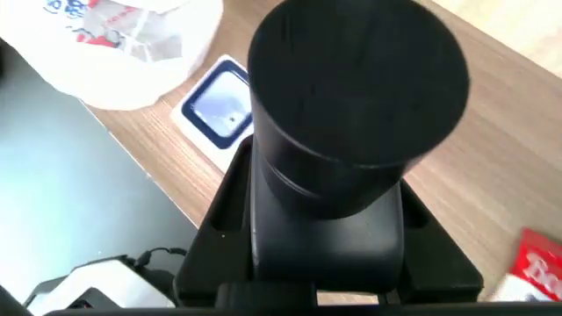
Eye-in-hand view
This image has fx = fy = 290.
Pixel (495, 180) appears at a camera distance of 35.6 cm.
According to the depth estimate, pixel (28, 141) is 121.4 cm from the camera.
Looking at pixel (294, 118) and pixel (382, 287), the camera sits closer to pixel (294, 118).
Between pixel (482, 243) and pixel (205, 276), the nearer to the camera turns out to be pixel (205, 276).
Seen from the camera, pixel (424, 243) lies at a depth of 8.0 cm.
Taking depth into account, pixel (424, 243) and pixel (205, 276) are 6.0 cm apart.
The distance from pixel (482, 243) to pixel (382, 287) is 34.8 cm.
